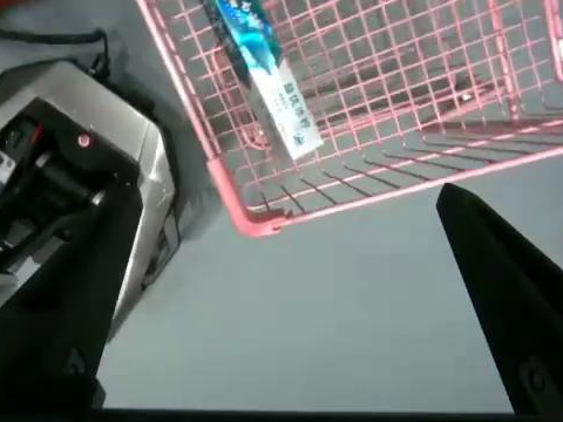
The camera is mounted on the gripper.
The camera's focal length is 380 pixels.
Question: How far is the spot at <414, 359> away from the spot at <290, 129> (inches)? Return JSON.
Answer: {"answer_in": 41.4}

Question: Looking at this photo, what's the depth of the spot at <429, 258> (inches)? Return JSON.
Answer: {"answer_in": 43.2}

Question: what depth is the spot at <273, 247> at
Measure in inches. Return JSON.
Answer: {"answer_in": 43.3}

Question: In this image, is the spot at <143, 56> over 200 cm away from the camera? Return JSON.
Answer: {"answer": false}

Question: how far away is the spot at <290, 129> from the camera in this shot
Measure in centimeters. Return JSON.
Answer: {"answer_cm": 39.6}

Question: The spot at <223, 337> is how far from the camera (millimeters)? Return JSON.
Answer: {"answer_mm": 1194}

